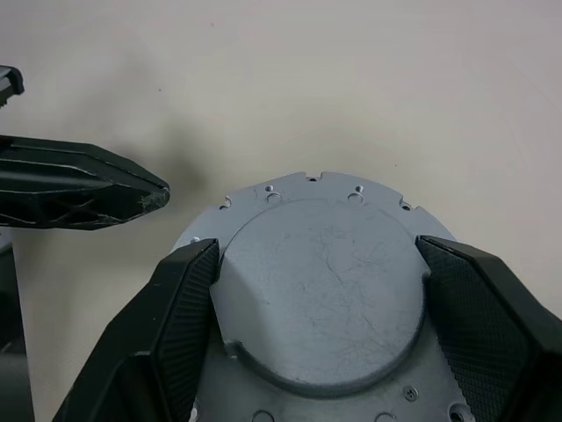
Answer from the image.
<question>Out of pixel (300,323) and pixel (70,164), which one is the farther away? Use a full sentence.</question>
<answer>Of pixel (300,323) and pixel (70,164), the one with the larger depth is pixel (70,164).</answer>
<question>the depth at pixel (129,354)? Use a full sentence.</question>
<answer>From where the picture was taken, pixel (129,354) is about 2.2 inches away.</answer>
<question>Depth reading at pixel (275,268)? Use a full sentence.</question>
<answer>Relative to the camera, pixel (275,268) sits at a depth of 3.7 inches.</answer>
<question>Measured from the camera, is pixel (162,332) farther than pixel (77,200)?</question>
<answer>No.</answer>
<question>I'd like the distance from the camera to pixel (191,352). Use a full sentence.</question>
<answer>From the lens, pixel (191,352) is about 2.9 inches away.</answer>
